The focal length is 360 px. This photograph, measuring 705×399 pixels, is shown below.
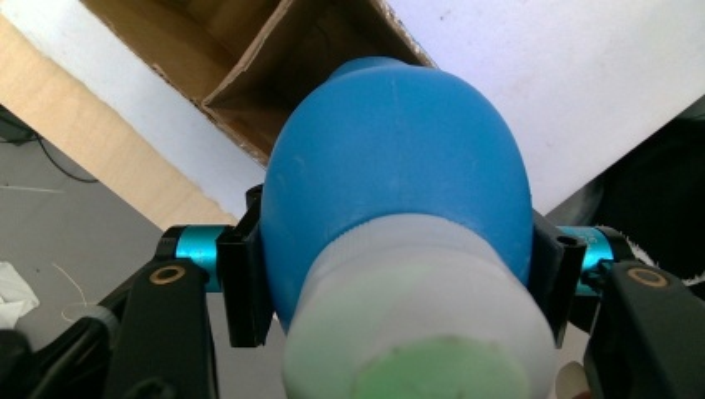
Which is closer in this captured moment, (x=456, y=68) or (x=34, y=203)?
(x=456, y=68)

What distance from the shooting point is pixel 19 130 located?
98.5 centimetres

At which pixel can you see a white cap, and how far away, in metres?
(421, 325), 0.050 metres

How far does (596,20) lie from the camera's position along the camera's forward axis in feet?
1.028

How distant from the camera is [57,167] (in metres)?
1.035

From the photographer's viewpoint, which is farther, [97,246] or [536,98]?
[97,246]

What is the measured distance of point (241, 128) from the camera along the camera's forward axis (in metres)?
0.196

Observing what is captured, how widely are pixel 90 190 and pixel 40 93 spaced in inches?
33.87

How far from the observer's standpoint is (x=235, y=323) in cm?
8.5

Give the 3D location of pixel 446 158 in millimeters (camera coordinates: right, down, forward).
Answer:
(21, -9, 78)

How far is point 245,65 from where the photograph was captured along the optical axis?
0.174m

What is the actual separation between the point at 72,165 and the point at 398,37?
118.6 cm

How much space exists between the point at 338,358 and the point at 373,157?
0.041 m

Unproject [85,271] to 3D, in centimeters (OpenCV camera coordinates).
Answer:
(-85.1, 23.5, 114.5)

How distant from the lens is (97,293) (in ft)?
3.840

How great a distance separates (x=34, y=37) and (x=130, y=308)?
0.399 meters

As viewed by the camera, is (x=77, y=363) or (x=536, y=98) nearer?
(x=77, y=363)

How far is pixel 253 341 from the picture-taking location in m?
0.087
